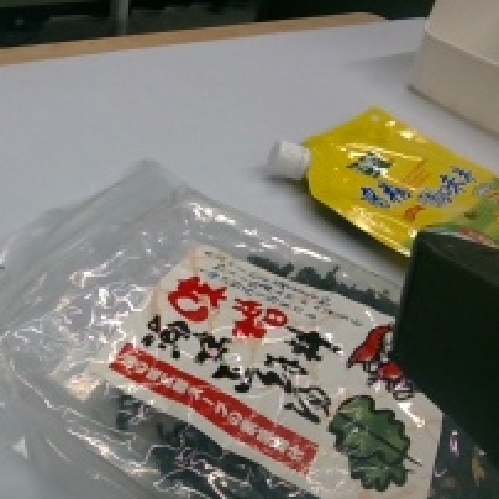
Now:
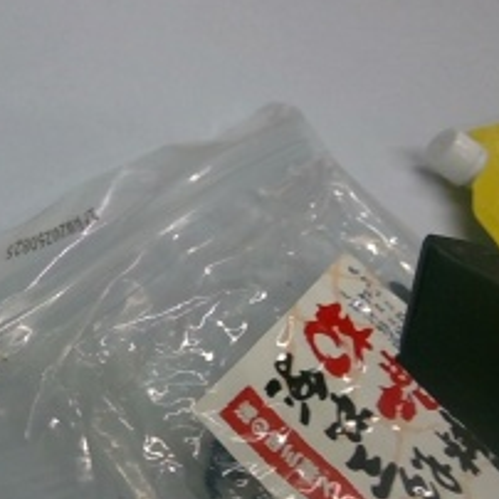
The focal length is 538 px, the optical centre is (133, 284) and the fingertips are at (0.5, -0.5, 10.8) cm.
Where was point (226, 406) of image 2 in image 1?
[112, 360]
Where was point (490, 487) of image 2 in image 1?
[333, 367]
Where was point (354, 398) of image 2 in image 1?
[213, 333]
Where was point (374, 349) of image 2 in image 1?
[228, 299]
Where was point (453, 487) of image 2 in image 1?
[300, 372]
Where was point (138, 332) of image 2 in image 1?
[37, 331]
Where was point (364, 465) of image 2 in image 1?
[226, 374]
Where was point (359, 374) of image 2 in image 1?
[216, 316]
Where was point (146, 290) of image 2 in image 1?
[41, 304]
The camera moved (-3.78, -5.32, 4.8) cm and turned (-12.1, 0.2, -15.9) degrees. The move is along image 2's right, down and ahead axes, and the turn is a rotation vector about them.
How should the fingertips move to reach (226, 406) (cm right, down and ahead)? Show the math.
In image 1: (112, 360)
Lens distortion: small
With the camera's turn undone = (112, 360) rotated by (12.1, -0.2, 15.9) degrees = (106, 238)
Parallax in y = 238 - 406 = -168 px
Pixels from centre = 238 - 284 = -46 px
Depth = (focal length * move down - pixels from centre * move ahead) / parallax = (538 * (-5.32) - (-46) * 4.8) / (-168) = (-2862.16 - (-220.8)) / (-168) = -2641.36 / (-168) = 15.7 cm
Right of the camera = (x - centre x) * depth / focal length = (226 - 133) * 15.7 / 538 = 2.7 cm
Down from the camera = (y - centre y) * depth / focal length = (406 - 284) * 15.7 / 538 = 3.6 cm
From the fingertips = (right, down, depth) - fingertips = (2.7, 3.6, 15.7) - (0.5, -0.5, 10.8) = (2.2, 4.1, 4.9) cm
Between the fingers? no
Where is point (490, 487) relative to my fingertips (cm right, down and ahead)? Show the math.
In image 1: (333, 367)
Lens distortion: small
With the camera's turn undone = (333, 367) rotated by (12.1, -0.2, 15.9) degrees = (313, 304)
Parallax in y = 304 - 487 = -183 px
Pixels from centre = 304 - 284 = 20 px
Depth = (focal length * move down - pixels from centre * move ahead) / parallax = (538 * (-5.32) - 20 * 4.8) / (-183) = (-2862.16 - 96) / (-183) = -2958.16 / (-183) = 16.2 cm
Right of the camera ≈ 10.9 cm
Down from the camera ≈ 6.2 cm
From the fingertips = (right, down, depth) - fingertips = (10.9, 6.2, 16.2) - (0.5, -0.5, 10.8) = (10.4, 6.7, 5.4) cm
Between the fingers? no
